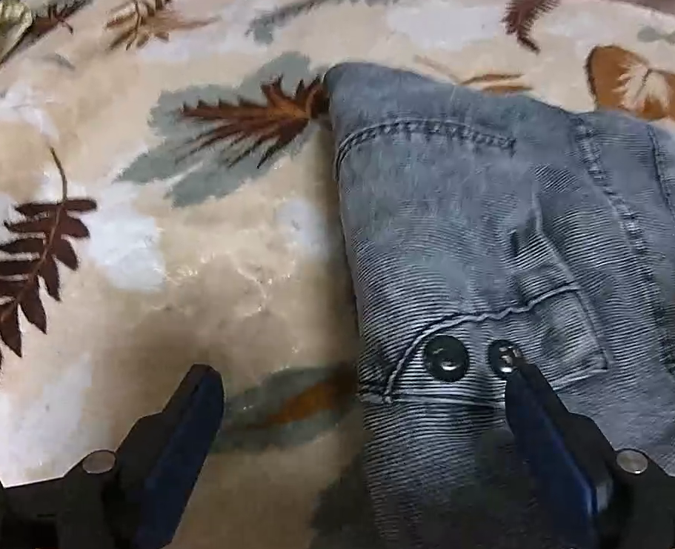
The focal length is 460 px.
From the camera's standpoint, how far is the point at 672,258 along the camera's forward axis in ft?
0.53

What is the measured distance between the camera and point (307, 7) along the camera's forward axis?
1.144 feet

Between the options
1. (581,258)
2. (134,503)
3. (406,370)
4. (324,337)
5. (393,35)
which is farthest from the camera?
(393,35)

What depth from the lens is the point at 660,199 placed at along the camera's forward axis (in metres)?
0.17

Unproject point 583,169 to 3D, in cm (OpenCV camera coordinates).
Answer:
(11.1, -4.7, 18.0)

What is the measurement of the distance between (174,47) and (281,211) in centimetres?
20.9

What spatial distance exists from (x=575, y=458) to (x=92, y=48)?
1.273ft

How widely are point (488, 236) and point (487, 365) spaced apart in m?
0.05

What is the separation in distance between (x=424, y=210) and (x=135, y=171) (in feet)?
0.56

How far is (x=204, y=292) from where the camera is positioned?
19.7cm

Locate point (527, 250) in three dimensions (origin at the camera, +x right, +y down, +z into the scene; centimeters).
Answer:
(7.2, -0.9, 16.3)

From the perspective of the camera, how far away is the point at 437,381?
12.5 cm

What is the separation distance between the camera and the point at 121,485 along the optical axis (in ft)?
0.23

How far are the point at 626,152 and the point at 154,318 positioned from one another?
23.7 cm

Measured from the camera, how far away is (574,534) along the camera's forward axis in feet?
0.21

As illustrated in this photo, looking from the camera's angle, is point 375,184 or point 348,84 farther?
point 348,84

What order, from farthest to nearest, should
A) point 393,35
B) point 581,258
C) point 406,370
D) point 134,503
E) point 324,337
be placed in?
point 393,35 > point 324,337 > point 581,258 > point 406,370 > point 134,503

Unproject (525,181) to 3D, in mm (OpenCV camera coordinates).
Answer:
(79, -39, 177)

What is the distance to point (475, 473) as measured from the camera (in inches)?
4.40

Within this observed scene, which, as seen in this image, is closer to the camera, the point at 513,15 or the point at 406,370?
the point at 406,370

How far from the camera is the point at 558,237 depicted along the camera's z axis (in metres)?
0.16

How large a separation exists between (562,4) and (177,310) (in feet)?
1.58

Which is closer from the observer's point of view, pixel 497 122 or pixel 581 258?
pixel 581 258
